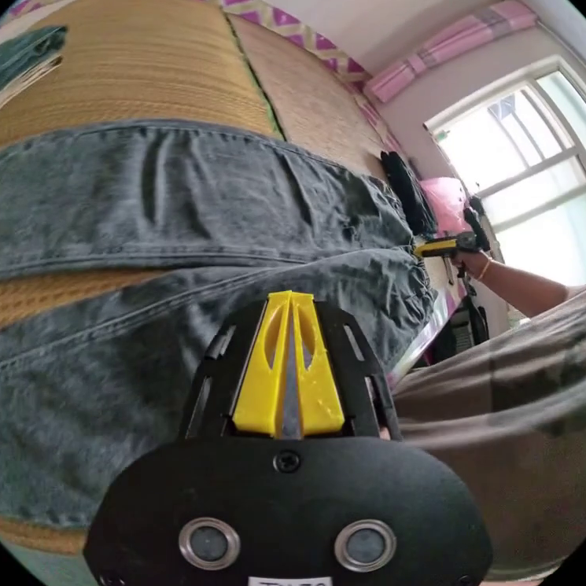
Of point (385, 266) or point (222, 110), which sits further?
point (385, 266)

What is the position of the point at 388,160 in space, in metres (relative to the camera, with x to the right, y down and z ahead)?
(0.463, -0.635, 0.903)

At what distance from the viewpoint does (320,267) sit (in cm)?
36.5

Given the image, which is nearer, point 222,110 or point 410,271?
point 222,110

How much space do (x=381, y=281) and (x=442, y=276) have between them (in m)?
0.771

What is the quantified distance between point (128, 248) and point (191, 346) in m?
0.132

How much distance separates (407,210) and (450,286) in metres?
0.571

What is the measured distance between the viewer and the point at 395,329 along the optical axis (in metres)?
0.513

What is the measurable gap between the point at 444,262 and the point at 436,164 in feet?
3.544

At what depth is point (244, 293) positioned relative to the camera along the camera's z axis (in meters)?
0.274

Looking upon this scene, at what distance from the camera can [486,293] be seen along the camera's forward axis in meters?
1.469

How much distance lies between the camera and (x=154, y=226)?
0.760ft

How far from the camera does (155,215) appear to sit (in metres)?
0.235

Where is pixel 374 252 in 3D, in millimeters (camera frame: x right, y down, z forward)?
(191, -95, 493)

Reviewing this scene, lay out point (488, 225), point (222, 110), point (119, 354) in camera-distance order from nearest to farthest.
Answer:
point (119, 354) → point (222, 110) → point (488, 225)

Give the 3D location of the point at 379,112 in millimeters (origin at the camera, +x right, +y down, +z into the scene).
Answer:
(872, -1808, 1693)

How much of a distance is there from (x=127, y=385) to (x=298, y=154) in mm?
548

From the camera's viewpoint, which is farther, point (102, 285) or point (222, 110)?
point (222, 110)

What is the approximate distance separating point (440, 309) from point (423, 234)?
356 mm

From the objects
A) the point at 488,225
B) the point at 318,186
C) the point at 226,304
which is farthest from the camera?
the point at 488,225

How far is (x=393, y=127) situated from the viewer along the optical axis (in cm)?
165.8

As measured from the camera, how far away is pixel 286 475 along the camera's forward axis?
4.4cm

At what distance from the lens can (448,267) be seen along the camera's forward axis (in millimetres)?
1190
